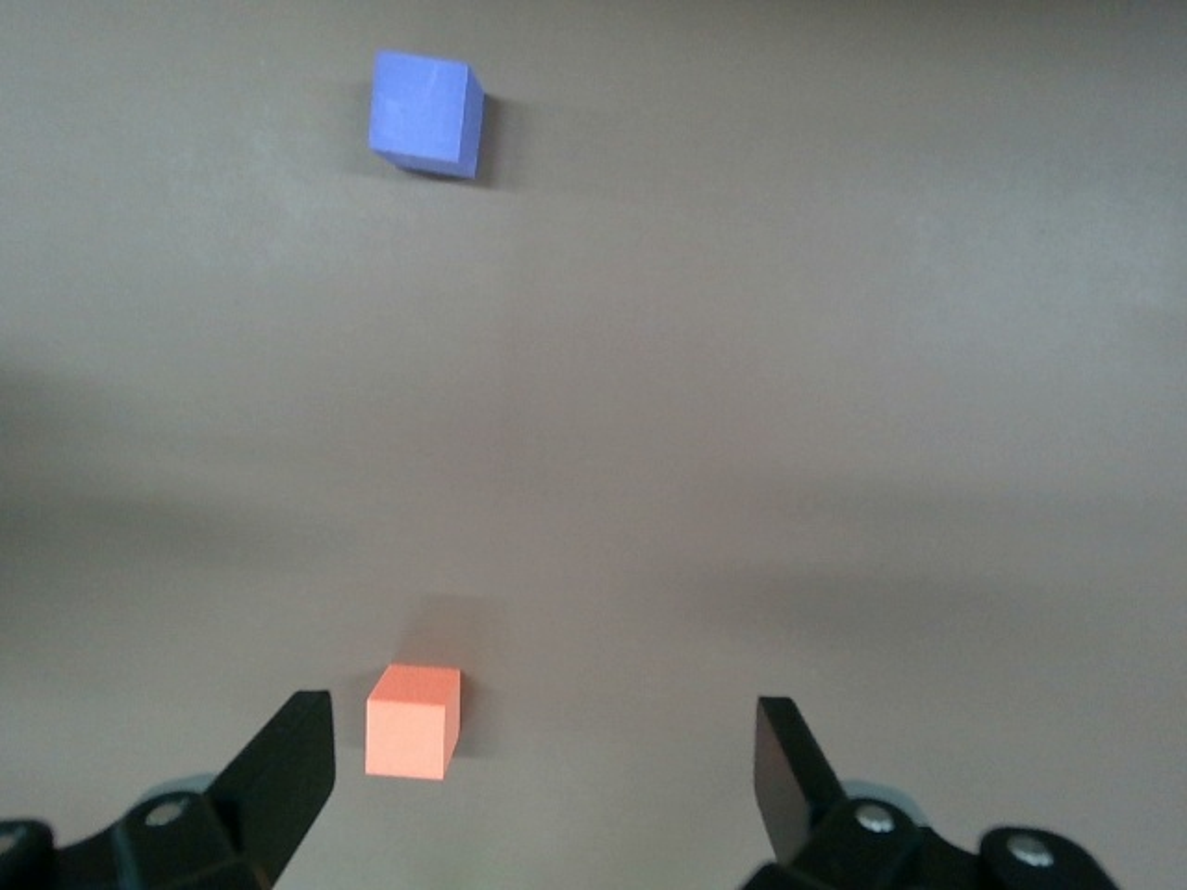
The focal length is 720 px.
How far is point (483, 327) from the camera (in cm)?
54.2
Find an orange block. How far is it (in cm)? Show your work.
Pixel: (414, 703)
Endpoints: (409, 775), (417, 666)
Size in pixels = sqrt((417 - 409)**2 + (775 - 666)**2) = 109 px
Physical size ~ 8.2 cm
Depth = focal length * physical size / size in pixels = 720 * 8.2 / 109 = 54.2 cm
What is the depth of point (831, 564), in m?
0.574
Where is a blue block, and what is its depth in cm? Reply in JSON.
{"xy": [427, 101], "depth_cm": 45.4}
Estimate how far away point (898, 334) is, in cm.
54.0
